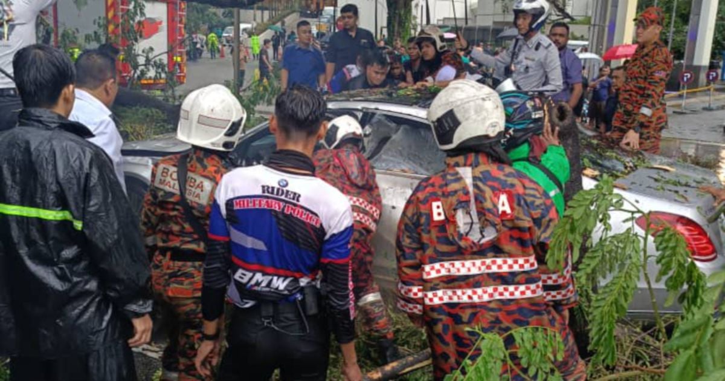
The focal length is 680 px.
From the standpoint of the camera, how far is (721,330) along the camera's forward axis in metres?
1.30

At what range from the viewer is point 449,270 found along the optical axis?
2412 mm

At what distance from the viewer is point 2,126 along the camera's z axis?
496 cm

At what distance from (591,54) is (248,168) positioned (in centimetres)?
1349

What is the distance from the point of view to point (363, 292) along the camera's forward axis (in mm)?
3803

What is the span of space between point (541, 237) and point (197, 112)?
5.06 feet

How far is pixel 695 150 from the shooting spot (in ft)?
40.0

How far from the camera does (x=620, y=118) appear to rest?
648 cm

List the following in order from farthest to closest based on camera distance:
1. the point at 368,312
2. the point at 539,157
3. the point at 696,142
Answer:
the point at 696,142 → the point at 368,312 → the point at 539,157

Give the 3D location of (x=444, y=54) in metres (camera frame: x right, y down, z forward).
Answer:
(0.93, -1.55, 7.75)

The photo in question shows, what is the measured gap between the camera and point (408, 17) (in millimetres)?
12078

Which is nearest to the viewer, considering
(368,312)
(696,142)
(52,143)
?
(52,143)

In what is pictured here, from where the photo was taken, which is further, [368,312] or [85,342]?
[368,312]

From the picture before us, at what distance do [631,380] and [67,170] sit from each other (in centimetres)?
288

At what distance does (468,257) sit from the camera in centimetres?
239

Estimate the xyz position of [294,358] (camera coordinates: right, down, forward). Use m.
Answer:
(-0.25, 0.61, 2.46)

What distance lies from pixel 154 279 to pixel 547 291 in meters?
1.73

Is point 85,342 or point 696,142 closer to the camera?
point 85,342

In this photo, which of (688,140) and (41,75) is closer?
(41,75)

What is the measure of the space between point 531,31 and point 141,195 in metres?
3.54

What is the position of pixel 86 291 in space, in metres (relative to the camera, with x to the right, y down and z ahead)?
(-0.98, 0.36, 2.41)

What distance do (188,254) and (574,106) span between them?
15.4 ft

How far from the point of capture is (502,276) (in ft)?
7.87
